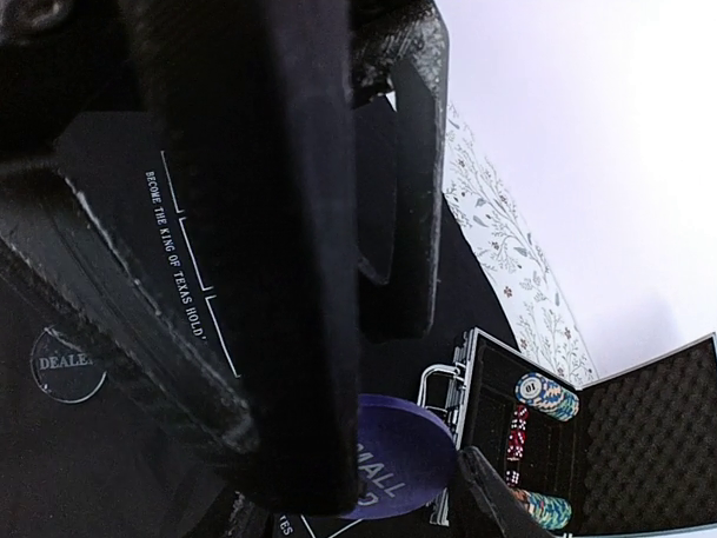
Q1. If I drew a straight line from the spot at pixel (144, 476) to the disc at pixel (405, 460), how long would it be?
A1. 24 cm

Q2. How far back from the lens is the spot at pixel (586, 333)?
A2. 57 cm

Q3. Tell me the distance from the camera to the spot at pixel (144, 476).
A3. 23 cm

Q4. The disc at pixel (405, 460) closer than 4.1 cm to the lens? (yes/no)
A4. no

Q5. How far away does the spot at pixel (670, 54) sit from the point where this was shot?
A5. 37 cm

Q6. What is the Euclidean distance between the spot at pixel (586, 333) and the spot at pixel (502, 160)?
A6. 32 cm

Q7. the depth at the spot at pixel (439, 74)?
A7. 8 cm

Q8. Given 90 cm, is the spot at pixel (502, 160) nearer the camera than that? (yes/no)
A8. yes

